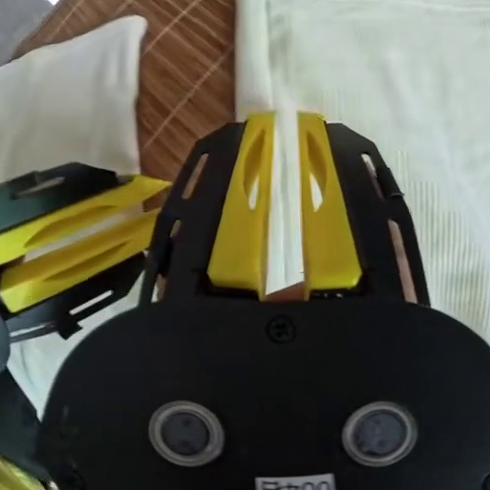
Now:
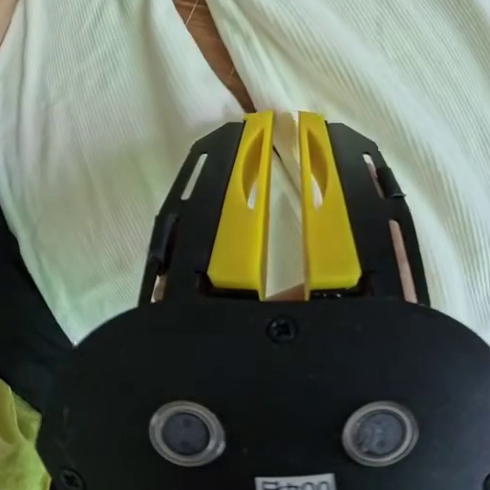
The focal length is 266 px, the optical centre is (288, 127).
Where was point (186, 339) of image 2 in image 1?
on the gripper
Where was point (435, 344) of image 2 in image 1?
on the gripper
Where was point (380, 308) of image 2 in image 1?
on the gripper
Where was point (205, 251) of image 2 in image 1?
on the gripper
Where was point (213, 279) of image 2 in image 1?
on the gripper
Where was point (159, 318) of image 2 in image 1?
on the gripper
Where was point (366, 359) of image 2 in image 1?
on the gripper
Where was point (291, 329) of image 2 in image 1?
on the gripper
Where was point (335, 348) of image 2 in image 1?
on the gripper
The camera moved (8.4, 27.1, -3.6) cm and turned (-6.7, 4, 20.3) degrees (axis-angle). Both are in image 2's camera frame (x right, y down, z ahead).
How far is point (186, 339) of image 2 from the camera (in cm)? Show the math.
Match in image 1: it moves with the camera, so can't triangulate
Estimated depth: about 4.2 cm
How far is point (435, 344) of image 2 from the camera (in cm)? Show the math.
Match in image 1: it moves with the camera, so can't triangulate
Estimated depth: about 4.0 cm
